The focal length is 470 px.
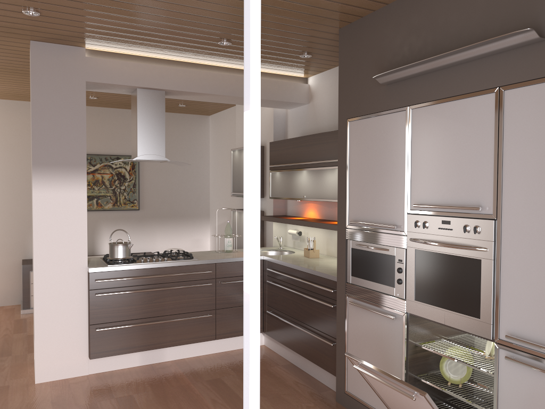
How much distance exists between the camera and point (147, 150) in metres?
4.18

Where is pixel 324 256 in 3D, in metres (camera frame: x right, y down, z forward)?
(0.51, 0.50, 4.57)

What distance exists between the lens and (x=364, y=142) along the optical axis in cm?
315

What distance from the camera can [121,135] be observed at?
6836 mm

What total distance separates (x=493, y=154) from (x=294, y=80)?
284 cm

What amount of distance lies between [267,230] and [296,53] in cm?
212

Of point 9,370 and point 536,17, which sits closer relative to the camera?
point 536,17

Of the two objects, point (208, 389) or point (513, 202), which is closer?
point (513, 202)

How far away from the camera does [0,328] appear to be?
523cm

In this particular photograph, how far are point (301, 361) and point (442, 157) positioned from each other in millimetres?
2302

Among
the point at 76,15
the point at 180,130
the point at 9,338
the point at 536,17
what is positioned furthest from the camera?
the point at 180,130

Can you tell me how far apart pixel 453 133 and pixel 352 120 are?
34.7 inches

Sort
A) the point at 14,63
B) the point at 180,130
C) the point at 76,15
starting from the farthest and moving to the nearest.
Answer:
the point at 180,130 > the point at 14,63 > the point at 76,15

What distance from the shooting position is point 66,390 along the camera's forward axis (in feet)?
11.9

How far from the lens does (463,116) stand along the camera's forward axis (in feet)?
8.01

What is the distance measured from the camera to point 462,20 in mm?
2430

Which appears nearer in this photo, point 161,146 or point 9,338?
point 161,146

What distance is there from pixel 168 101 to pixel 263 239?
7.54ft

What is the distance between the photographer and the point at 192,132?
7325 millimetres

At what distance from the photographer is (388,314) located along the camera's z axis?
117 inches

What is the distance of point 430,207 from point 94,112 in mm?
5433

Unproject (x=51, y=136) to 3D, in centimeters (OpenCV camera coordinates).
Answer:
(-176, -54, 375)

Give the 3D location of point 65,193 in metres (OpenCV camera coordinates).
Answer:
(-1.67, -0.09, 3.81)
